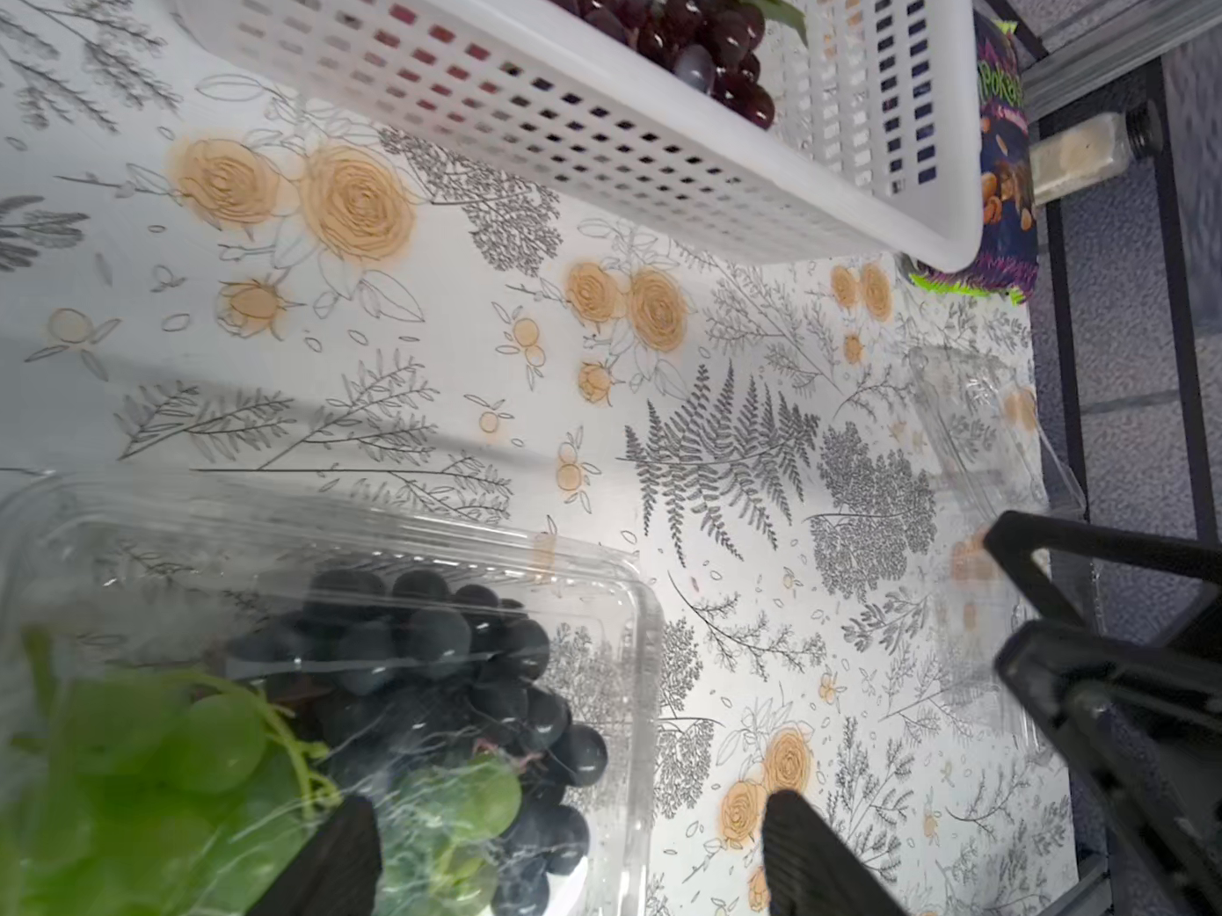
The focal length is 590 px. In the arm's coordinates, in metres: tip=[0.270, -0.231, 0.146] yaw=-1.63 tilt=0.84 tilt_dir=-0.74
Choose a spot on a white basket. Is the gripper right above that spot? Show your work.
White basket: at (417, 39)
Going straight down, the gripper lands at: (401, 726)
Gap right in the image ≈ -0.008 m (measured in the arm's xy plane; from this camera angle, the point appears right of the landing spot)
Gap up in the image ≈ 0.172 m
Image right, in the arm's axes = (cos(yaw), sin(yaw)) = (cos(-1.63), sin(-1.63)) = (-0.059, -0.998)
Image up, in the arm's axes = (-sin(yaw), cos(yaw)) = (0.998, -0.059)
Move = gap right × image right + gap up × image up = -0.008 × (-0.059, -0.998) + 0.172 × (0.998, -0.059) = (0.172, -0.002) m
Target = tip + move = (0.270, -0.231) + (0.172, -0.002) = (0.442, -0.233) m
Length of the move = √(0.172² + (-0.002)²) = 0.172 m
Lined up (within 0.02 m)? 0.172 ≥ 0.02, so no
